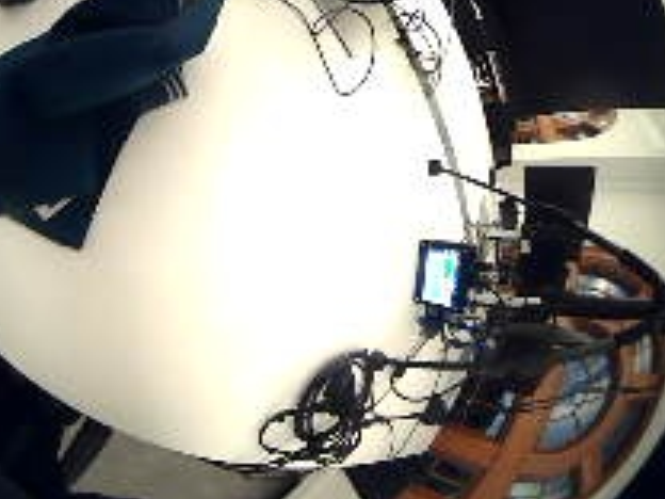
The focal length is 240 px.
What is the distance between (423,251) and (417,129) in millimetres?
248

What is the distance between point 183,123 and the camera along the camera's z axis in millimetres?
152

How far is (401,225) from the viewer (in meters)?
0.420

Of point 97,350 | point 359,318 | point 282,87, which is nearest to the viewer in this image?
point 97,350

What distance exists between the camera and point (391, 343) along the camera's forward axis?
1.405 feet

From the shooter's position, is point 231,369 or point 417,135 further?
point 417,135

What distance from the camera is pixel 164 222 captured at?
15.9cm

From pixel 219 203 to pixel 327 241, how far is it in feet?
0.461

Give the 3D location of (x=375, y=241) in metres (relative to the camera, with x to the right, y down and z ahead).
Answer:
(0.066, -0.011, 0.371)

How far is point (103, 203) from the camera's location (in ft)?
0.399

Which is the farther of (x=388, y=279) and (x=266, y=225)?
(x=388, y=279)

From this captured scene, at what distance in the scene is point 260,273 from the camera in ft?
0.753

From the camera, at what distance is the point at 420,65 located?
424 millimetres

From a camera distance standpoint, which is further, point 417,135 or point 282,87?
point 417,135

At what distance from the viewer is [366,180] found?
1.099ft

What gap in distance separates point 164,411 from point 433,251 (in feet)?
1.598

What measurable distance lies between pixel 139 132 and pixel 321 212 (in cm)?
20.2

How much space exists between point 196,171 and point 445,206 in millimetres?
590

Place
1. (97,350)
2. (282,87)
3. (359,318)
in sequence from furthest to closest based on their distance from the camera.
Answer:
1. (359,318)
2. (282,87)
3. (97,350)

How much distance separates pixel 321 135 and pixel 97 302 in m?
0.276

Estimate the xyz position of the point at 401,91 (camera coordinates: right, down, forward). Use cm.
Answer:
(14.4, -29.4, 39.7)

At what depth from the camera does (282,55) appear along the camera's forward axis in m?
0.202

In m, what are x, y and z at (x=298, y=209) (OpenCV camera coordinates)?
(-0.035, -0.042, 0.252)
